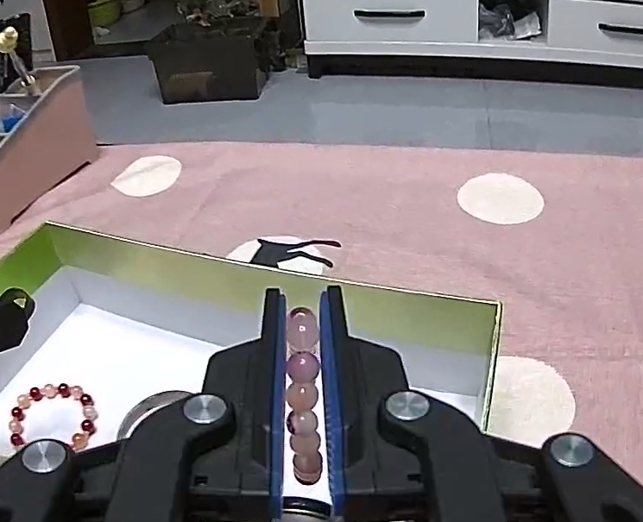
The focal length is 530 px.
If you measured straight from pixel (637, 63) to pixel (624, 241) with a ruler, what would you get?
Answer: 1.548 m.
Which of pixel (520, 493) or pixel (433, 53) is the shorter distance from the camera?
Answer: Pixel (520, 493).
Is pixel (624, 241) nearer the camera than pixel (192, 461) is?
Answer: No.
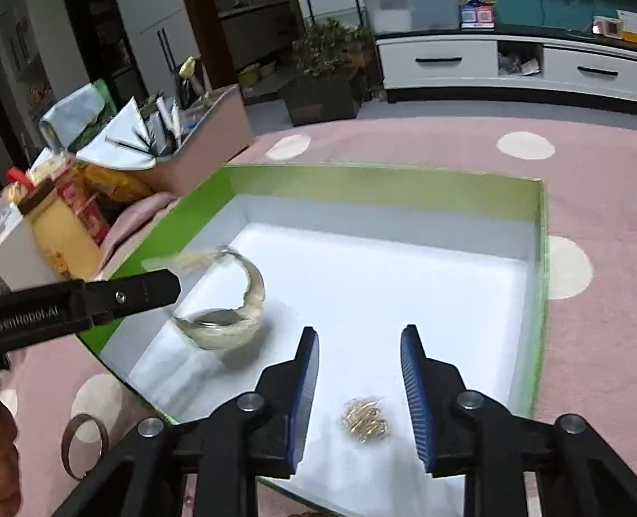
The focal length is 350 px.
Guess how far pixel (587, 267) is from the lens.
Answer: 0.201 m.
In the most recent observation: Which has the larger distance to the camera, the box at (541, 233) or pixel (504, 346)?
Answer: Pixel (504, 346).
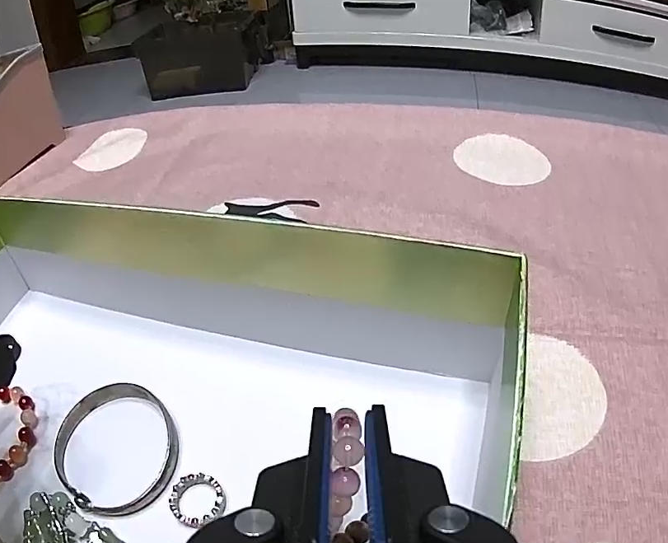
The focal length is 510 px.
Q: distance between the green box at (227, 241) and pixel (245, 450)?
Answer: 0.084 m.
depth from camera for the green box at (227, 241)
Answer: 0.194 m.
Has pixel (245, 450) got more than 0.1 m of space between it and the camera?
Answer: Yes.
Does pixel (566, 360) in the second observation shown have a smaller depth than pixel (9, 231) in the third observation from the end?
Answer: Yes.
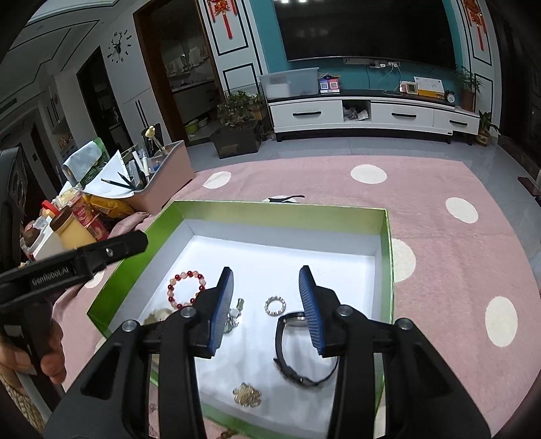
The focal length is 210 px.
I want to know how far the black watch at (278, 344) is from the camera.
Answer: 0.155 m.
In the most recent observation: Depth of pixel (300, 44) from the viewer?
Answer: 1.307 m.
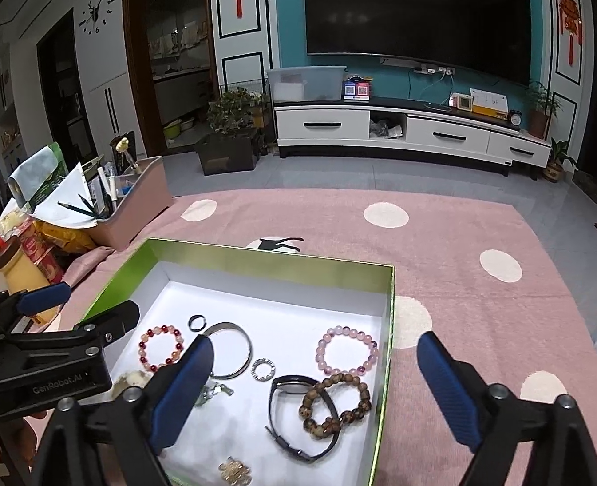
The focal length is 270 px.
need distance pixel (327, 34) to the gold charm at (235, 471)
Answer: 2.053 m.
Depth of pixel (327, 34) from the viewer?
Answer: 1.446 m.
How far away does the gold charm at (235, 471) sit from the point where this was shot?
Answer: 0.146 m.
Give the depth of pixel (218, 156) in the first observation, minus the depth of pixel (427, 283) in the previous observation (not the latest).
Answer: 0.329 m.
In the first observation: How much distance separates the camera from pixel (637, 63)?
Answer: 1.489 m.
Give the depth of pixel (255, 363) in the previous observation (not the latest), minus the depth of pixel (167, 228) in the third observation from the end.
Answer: -0.038 m.
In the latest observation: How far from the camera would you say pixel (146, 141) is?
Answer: 2.220 m.
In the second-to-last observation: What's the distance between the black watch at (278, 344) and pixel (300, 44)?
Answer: 2.006 m.
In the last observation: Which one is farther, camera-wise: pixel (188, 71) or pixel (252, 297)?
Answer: Pixel (188, 71).
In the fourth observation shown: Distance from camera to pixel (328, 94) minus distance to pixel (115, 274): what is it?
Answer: 1.198 m.
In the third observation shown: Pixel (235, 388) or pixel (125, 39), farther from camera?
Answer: Pixel (125, 39).
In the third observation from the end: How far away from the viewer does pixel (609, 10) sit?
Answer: 1.322 m.
